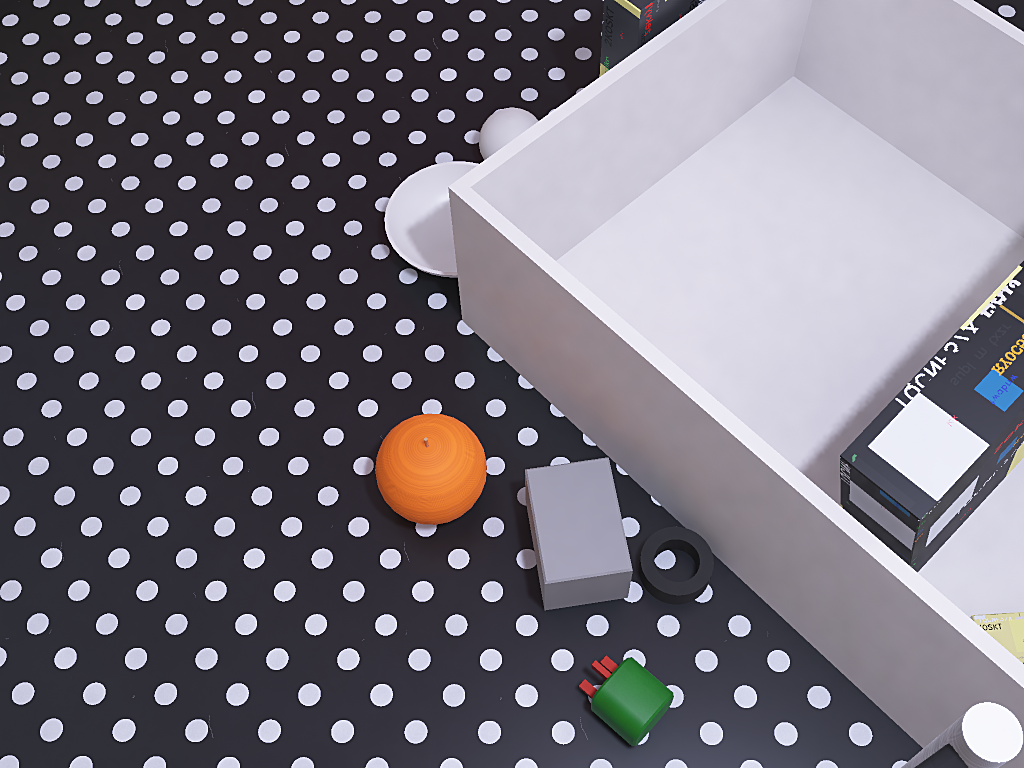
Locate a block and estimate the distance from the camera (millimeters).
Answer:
(577, 533), 823 millimeters

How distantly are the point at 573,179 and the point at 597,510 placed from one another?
0.261 meters

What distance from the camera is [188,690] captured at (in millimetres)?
832

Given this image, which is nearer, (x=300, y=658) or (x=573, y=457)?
(x=300, y=658)

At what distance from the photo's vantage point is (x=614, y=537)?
0.821 metres

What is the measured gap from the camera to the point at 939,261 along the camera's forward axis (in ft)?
3.250

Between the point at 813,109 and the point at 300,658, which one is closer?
the point at 300,658

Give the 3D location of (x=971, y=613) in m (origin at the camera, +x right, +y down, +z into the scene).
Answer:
(0.320, 0.160, 0.844)

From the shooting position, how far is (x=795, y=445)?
2.989 feet

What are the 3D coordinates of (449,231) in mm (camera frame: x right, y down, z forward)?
(-52, -128, 1015)

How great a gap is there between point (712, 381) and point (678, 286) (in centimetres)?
9.1

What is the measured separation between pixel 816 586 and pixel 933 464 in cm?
13.5

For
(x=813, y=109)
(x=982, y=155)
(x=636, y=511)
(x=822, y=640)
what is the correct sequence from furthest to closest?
(x=813, y=109)
(x=982, y=155)
(x=636, y=511)
(x=822, y=640)

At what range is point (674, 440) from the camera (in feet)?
2.629

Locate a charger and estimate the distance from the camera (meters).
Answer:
(628, 698), 0.784 meters

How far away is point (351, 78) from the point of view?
1108mm

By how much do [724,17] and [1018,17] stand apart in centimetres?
37.4

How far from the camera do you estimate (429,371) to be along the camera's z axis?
37.53 inches

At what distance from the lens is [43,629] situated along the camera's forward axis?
85.6 centimetres
